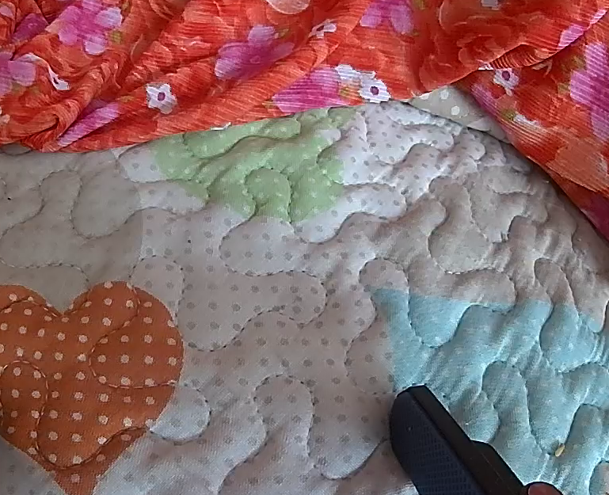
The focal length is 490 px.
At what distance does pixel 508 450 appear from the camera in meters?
0.111

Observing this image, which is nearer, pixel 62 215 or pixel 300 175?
pixel 62 215

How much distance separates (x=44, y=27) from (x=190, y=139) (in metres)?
0.075

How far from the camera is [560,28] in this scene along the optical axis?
0.132 m

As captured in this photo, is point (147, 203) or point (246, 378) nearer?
point (246, 378)

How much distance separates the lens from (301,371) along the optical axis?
11.6 centimetres

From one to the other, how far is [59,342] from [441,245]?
112 millimetres

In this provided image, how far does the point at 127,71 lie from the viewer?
15.4 centimetres

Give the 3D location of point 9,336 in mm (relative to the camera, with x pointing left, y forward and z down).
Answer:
(71, 102, 23)

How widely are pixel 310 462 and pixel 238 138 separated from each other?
0.102 metres

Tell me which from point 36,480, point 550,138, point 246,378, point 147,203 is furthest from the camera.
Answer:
point 550,138

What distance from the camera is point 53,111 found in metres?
0.126

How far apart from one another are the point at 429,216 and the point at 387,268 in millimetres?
27

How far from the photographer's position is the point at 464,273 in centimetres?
14.3

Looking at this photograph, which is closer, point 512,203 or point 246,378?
point 246,378

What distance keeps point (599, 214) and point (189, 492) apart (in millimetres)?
163

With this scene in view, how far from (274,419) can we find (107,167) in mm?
90

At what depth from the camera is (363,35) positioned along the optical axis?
165mm

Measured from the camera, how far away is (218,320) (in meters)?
0.120

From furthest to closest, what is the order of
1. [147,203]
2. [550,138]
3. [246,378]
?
[550,138] → [147,203] → [246,378]

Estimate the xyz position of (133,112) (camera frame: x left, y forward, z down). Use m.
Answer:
(0.053, 0.144, -0.043)

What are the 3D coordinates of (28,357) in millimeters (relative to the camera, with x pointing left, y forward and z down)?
(65, 101, 27)

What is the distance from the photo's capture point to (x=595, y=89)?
0.139 metres
